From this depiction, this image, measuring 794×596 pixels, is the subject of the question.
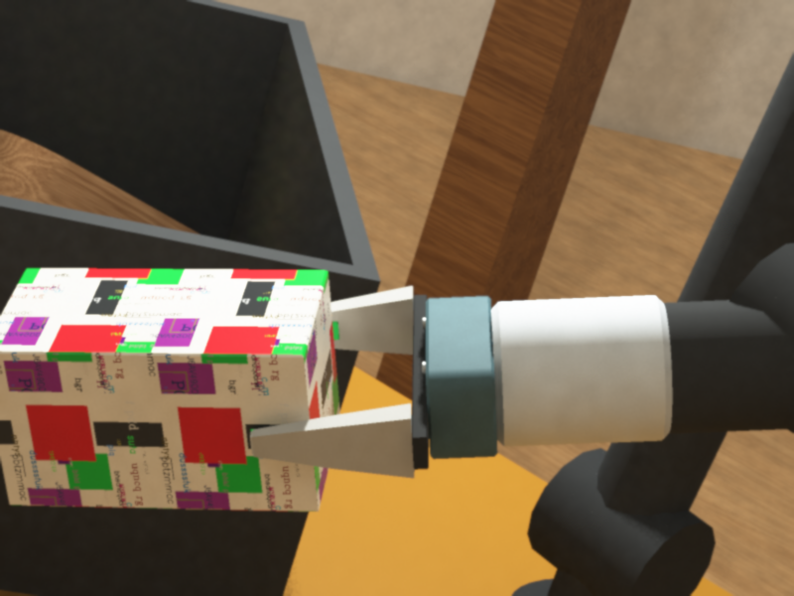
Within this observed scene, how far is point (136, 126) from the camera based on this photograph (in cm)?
135.1

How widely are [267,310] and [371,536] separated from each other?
0.439 m

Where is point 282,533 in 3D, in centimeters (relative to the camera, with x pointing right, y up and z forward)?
(-6.2, -12.7, 105.5)

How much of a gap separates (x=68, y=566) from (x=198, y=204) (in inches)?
15.69

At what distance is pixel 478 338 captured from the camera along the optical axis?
79.1 centimetres

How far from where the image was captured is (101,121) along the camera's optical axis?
4.414 feet

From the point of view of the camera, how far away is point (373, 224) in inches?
144.54

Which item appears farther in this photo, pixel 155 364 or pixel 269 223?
pixel 269 223

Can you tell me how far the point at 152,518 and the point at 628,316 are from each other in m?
0.356

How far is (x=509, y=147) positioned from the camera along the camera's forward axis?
2.756 m

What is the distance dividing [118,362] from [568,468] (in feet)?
1.262

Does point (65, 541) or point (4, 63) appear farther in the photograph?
point (4, 63)

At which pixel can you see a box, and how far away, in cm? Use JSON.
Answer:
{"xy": [163, 386], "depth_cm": 77.0}

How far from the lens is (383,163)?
13.042 feet

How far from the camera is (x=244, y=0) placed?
14.222 ft

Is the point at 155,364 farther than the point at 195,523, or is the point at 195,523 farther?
the point at 195,523

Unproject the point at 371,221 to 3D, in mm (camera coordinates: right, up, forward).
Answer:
(-47, 144, 3686)

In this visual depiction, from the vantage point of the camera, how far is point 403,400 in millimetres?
1373
